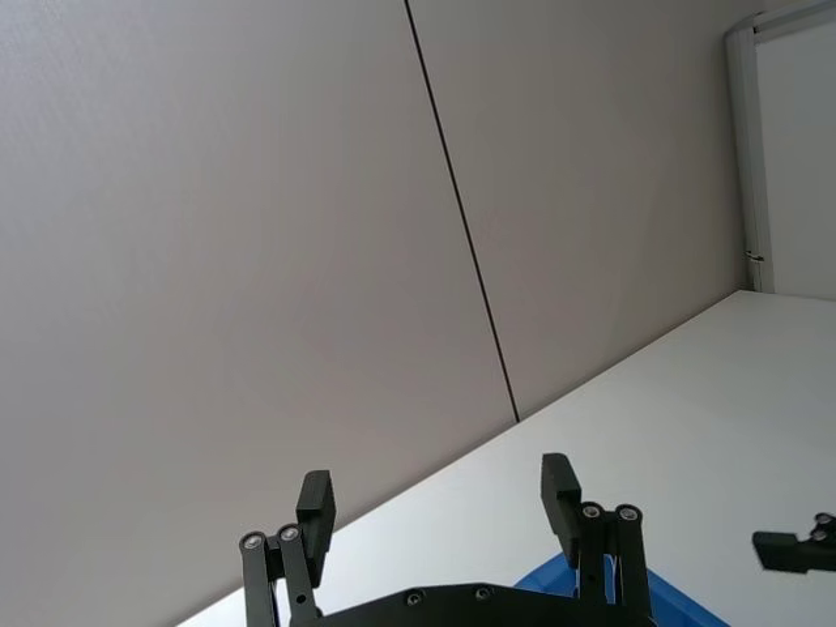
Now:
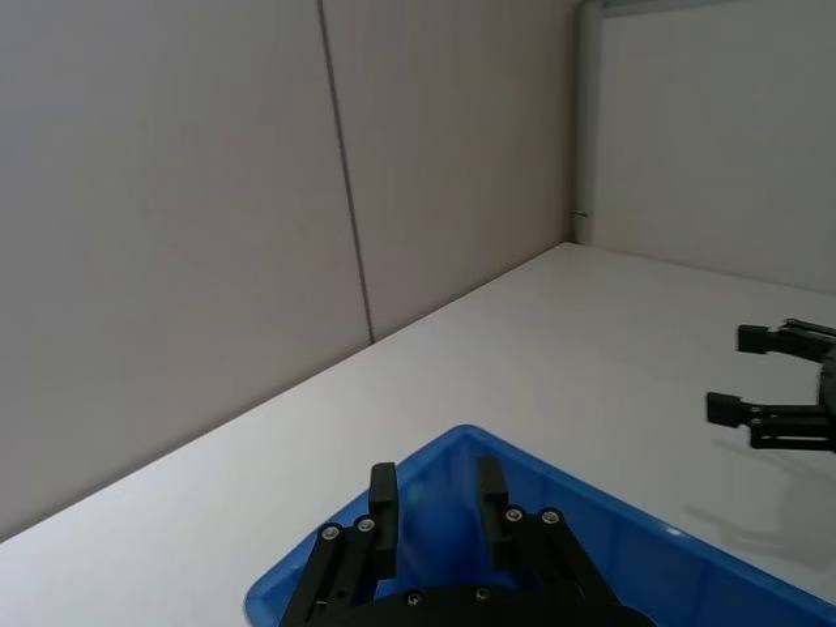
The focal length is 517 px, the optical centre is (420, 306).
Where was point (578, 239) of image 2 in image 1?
[755, 286]
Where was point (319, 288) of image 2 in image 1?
[457, 372]
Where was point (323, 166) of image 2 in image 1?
[451, 258]
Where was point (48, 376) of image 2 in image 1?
[229, 468]
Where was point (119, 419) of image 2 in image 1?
[285, 503]
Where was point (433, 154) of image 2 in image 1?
[564, 226]
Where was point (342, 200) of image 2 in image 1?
[473, 286]
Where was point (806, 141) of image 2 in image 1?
out of view
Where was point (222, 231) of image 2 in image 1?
[362, 331]
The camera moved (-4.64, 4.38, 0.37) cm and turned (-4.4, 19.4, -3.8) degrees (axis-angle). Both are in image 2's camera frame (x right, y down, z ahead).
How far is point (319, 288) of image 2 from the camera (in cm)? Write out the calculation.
In image 1: (457, 372)
Lens distortion: small
Without the rotation = (457, 372) rotated by (4.4, -19.4, 3.8) degrees = (276, 330)
Parallax in x = 276 − 319 = -43 px
Pixels from centre = 276 − 420 = -144 px
Depth = (focal length × move right − pixels from centre × move ahead) ÷ parallax = (517 × (-4.64) − (-144) × 0.37) ÷ (-43) = (-2398.88 − (-53.28)) ÷ (-43) = -2345.6 ÷ (-43) = 54.5 cm
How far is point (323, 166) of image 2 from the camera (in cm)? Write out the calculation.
In image 1: (451, 258)
Lens distortion: small
Without the rotation = (451, 258) rotated by (4.4, -19.4, 3.8) degrees = (276, 211)
Parallax in x = 276 − 323 = -47 px
Pixels from centre = 276 − 420 = -144 px
Depth = (focal length × move right − pixels from centre × move ahead) ÷ parallax = (517 × (-4.64) − (-144) × 0.37) ÷ (-47) = (-2398.88 − (-53.28)) ÷ (-47) = -2345.6 ÷ (-47) = 49.9 cm
